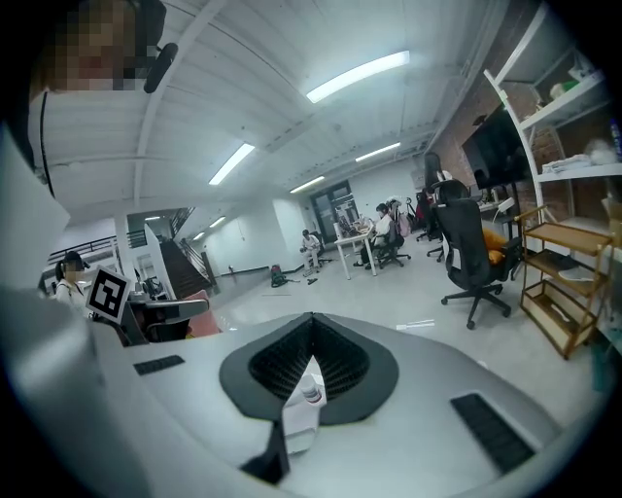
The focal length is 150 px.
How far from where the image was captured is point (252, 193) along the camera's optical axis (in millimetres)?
4369

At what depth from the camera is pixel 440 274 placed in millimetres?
1622

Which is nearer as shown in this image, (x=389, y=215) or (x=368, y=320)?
(x=368, y=320)

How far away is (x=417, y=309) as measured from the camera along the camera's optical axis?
124.8cm

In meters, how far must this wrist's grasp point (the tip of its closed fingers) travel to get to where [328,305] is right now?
2.039

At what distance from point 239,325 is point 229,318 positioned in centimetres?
49.1

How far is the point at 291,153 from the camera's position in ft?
9.733

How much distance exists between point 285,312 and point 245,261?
12.245ft

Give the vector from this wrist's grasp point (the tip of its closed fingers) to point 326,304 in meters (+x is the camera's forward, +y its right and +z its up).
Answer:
(1.910, 0.176, -0.816)

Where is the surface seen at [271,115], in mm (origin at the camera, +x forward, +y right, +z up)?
(1697, -624, 1893)

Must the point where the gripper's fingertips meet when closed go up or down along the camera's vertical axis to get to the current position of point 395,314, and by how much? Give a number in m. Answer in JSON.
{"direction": "down", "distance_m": 0.676}

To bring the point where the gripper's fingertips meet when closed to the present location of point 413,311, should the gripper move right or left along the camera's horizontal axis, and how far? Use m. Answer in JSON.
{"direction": "right", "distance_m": 1.011}

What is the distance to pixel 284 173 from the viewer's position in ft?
12.767

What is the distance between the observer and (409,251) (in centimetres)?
296.5

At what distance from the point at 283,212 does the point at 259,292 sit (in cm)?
248.1

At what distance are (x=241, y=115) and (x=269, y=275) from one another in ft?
14.054

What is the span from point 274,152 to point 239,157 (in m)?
0.782

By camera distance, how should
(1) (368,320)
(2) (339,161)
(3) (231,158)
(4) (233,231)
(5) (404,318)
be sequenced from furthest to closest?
(4) (233,231), (2) (339,161), (3) (231,158), (1) (368,320), (5) (404,318)

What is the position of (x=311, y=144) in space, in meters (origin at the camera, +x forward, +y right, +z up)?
(2.828, -0.061, 2.167)

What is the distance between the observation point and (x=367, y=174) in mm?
4537

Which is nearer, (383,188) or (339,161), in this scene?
(339,161)

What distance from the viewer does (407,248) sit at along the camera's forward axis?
3.188 metres

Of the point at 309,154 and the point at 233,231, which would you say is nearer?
the point at 309,154

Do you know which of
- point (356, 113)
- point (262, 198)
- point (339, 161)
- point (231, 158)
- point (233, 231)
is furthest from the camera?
point (233, 231)

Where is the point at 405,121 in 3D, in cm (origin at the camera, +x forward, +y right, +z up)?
(240.9, 206.7, 279.0)

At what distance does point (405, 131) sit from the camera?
2817 mm

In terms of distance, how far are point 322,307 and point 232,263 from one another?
4938 mm
